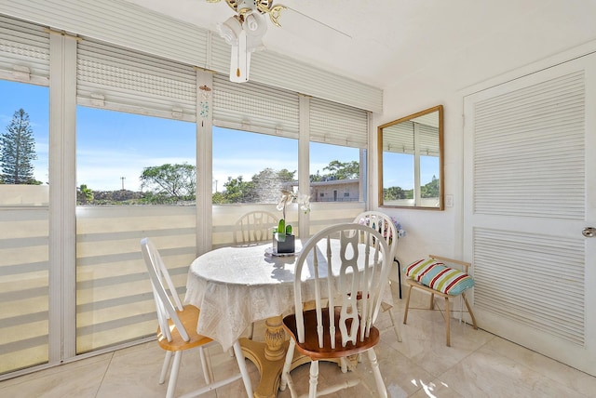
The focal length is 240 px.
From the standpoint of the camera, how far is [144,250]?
1.11 m

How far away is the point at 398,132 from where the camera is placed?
2949 mm

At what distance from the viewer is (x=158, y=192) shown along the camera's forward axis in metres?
2.05

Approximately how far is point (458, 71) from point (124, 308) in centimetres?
362

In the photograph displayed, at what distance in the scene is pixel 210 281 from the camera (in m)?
1.19

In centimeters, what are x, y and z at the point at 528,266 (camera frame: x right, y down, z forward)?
(179, 52, 186)

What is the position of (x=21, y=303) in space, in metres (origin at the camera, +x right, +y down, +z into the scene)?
(-1.84, 0.70, 1.60)

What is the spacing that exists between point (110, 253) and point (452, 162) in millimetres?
3127

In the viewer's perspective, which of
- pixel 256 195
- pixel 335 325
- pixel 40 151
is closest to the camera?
pixel 335 325

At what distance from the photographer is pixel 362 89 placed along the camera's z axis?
9.81 feet

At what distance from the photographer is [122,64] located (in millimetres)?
1886

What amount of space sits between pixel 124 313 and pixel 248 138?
1.85 metres

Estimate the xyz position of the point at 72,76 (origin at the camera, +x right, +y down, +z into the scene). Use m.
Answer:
(-1.61, -0.88, 1.72)

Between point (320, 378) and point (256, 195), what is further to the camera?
point (256, 195)

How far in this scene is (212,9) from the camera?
6.02 ft

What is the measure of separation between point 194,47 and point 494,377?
10.7ft

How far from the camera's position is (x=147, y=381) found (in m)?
1.52

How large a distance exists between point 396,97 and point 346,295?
8.83 ft

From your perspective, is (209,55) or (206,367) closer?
(206,367)

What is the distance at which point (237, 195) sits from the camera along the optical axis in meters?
2.39

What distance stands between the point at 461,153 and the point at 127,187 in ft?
9.75

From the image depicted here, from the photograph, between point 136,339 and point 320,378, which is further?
point 136,339

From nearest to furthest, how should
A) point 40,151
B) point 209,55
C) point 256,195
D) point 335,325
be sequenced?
point 335,325 < point 40,151 < point 209,55 < point 256,195
